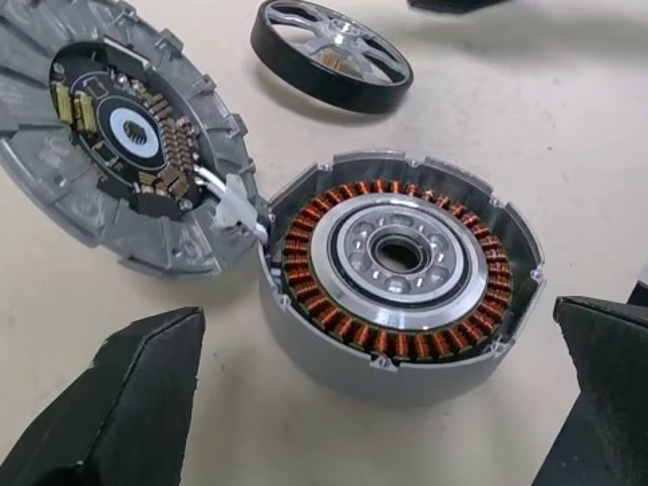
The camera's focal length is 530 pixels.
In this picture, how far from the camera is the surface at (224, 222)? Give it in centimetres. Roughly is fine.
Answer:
15 centimetres
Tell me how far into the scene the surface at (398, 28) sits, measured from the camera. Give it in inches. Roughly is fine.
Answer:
12 inches
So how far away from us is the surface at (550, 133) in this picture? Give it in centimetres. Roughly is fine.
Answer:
26 centimetres
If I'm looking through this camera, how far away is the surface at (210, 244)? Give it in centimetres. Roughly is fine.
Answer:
14 centimetres
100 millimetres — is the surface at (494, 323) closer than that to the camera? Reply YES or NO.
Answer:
NO
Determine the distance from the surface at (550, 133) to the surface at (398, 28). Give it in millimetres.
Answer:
106 millimetres
